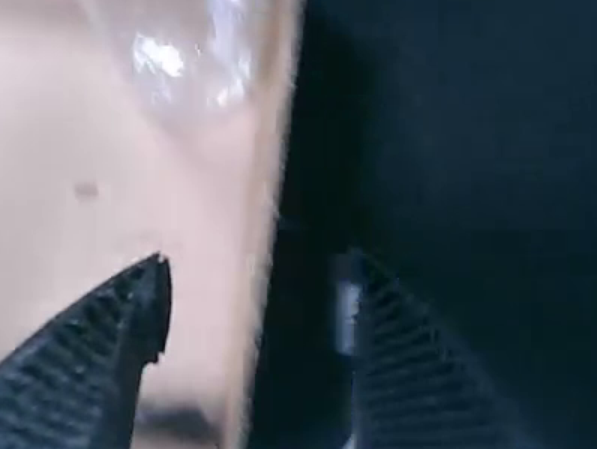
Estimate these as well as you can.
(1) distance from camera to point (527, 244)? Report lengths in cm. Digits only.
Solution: 19.8
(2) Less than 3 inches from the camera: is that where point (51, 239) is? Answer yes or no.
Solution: No
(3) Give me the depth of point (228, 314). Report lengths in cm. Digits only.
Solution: 19.1
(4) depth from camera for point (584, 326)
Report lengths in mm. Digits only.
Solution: 197
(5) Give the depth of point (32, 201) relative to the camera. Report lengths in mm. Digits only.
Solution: 190
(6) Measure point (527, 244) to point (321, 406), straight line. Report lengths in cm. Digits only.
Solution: 7.2
